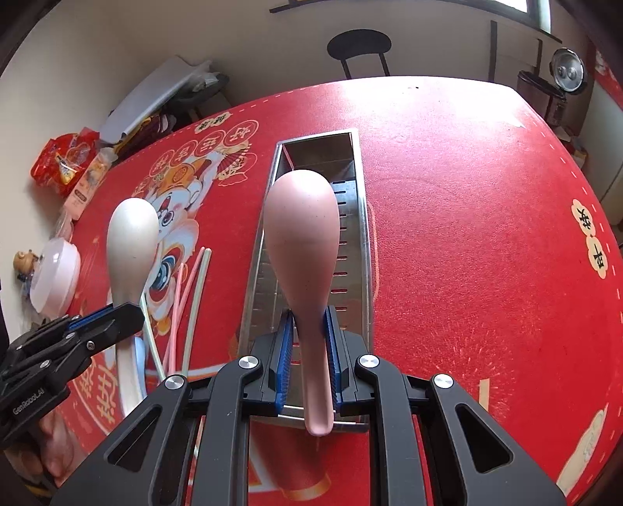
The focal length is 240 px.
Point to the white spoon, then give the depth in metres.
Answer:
(132, 241), 0.112 metres

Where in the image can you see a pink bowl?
(54, 280)

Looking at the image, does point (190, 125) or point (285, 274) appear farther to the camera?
point (190, 125)

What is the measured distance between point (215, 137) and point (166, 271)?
0.954 ft

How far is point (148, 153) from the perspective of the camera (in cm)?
52.4

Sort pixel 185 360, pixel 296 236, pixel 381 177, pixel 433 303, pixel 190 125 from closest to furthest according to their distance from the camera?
pixel 296 236
pixel 433 303
pixel 185 360
pixel 381 177
pixel 190 125

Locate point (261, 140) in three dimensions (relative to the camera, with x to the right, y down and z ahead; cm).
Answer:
(-7.3, -19.3, 35.4)

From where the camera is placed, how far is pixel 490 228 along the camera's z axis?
0.190 meters

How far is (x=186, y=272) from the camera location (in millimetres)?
271

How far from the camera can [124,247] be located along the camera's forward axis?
0.357 feet

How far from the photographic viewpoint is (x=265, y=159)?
1.066 feet

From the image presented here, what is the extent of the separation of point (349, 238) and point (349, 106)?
0.264 m

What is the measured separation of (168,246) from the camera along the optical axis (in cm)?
30.3

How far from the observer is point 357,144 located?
23.0 cm

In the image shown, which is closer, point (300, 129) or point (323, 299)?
point (323, 299)

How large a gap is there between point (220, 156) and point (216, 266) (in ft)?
0.722

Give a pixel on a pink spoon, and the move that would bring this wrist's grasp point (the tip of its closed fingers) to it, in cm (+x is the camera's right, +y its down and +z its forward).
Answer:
(301, 232), offset (-0.4, -4.8, -2.6)

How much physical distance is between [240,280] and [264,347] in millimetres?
160

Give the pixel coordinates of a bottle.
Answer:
(84, 190)

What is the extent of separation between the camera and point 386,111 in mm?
311

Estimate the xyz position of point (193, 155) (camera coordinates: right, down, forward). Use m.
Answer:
(-0.224, -0.207, 0.408)
